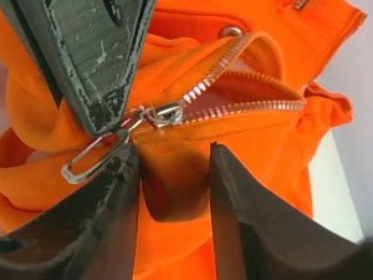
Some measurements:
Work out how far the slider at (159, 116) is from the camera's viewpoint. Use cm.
Somewhere near 16.2cm.
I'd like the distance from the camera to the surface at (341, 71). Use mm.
Close to 717mm.
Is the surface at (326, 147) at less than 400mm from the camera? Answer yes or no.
No.
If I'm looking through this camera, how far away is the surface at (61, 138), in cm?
Roughly 16.4cm from the viewpoint.
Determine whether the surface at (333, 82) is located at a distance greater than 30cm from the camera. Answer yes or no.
Yes.
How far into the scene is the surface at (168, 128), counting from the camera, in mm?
Looks like 162mm.
